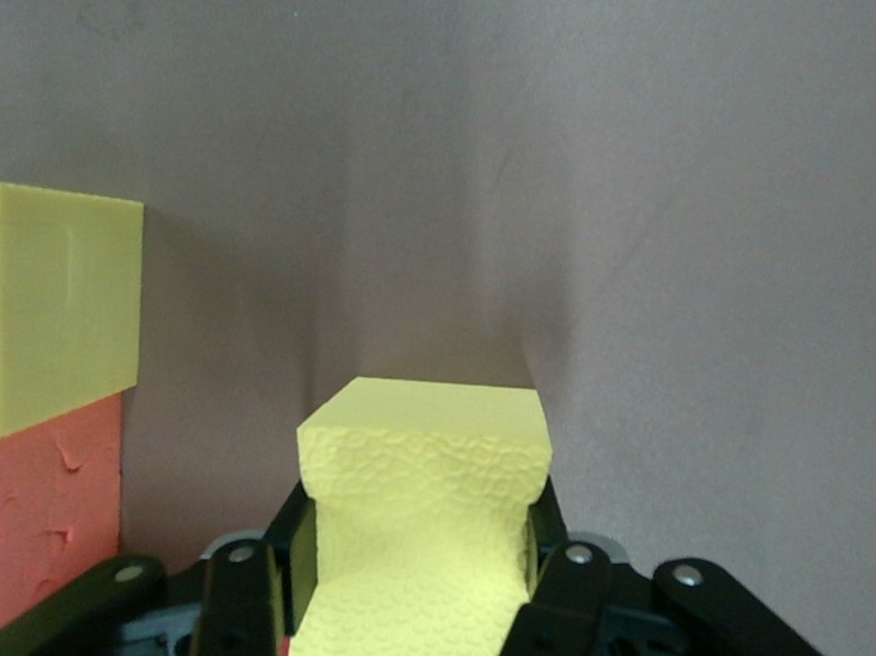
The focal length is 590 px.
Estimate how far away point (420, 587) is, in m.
0.138
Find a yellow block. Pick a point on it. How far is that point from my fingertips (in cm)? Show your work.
Where the fingertips would meet: at (425, 528), depth ≈ 16.4 cm
Yellow block: at (55, 253), depth ≈ 15.5 cm
Ahead = object depth - fingertip depth = 15.5 - 16.4 = -0.9 cm
Right of the fingertips ≈ -9.8 cm
Down from the fingertips ≈ -7.6 cm
Distance = √(ahead² + right² + down²) = √((-0.9)² + (-9.8)² + (-7.6)²) = 12.4 cm
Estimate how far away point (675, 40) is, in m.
0.183
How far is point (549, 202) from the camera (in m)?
0.188
